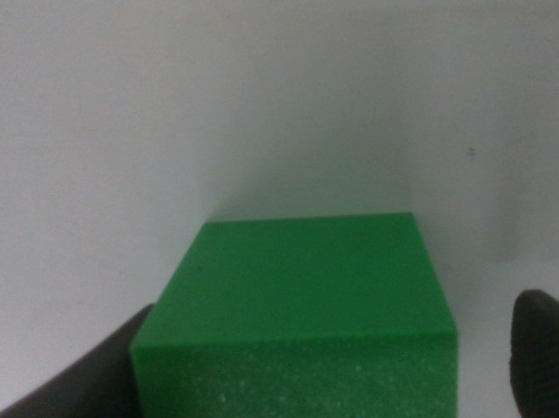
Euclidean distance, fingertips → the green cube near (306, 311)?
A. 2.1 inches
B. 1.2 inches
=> B.
